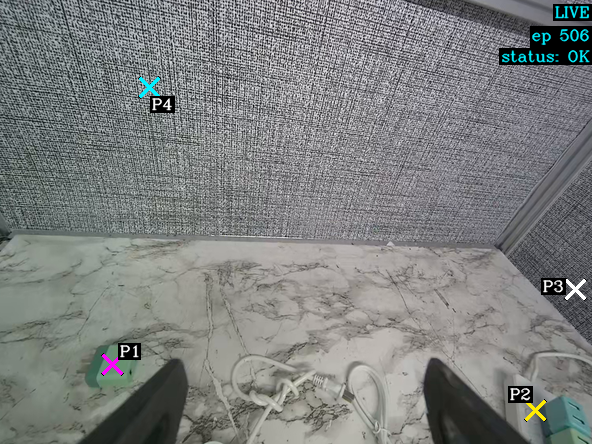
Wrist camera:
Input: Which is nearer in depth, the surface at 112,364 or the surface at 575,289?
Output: Closer: the surface at 112,364
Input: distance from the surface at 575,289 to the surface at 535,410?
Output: Estimated: 36.5 cm.
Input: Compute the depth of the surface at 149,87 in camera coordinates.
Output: The surface at 149,87 sits about 40.7 cm away.
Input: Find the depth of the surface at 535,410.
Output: It's roughly 39.8 cm from the lens.
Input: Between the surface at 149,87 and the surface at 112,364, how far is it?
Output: roughly 36.4 cm
